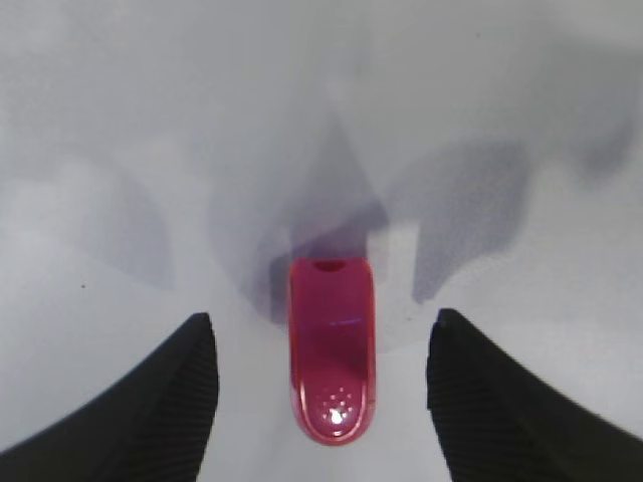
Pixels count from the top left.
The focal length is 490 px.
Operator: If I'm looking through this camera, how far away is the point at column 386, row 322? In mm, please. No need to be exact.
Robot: 141
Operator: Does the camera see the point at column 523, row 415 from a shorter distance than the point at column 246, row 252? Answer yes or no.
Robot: yes
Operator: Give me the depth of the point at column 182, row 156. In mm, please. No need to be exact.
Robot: 122
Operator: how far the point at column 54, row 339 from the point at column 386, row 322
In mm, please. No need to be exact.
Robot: 95
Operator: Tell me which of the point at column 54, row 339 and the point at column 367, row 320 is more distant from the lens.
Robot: point at column 54, row 339
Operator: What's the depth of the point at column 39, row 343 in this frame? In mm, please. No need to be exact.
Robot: 142
